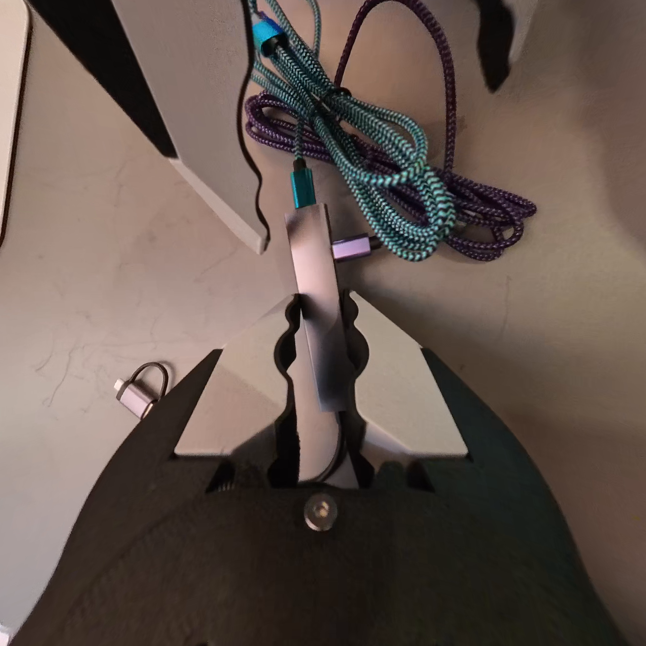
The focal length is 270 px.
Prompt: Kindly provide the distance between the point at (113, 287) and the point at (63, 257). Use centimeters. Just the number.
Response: 6

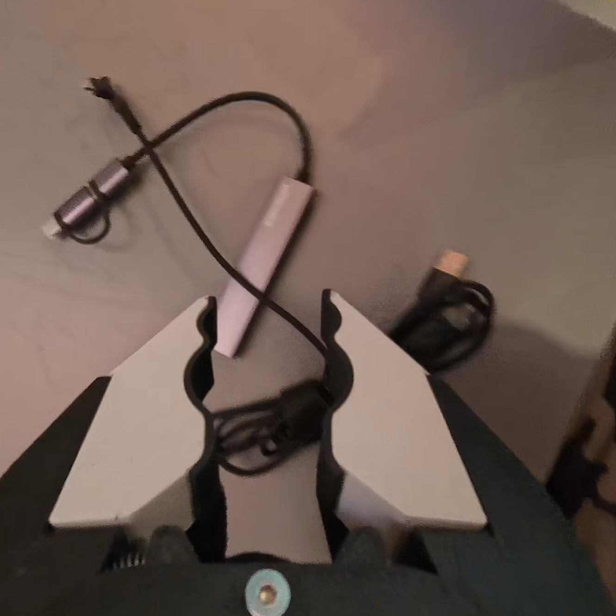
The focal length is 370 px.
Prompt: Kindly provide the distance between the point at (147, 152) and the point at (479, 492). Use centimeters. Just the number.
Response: 22

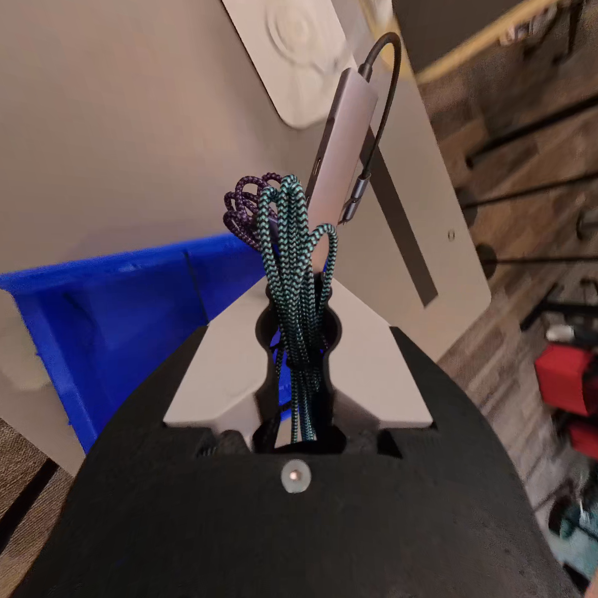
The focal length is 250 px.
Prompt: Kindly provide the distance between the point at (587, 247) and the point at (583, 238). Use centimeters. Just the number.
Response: 13

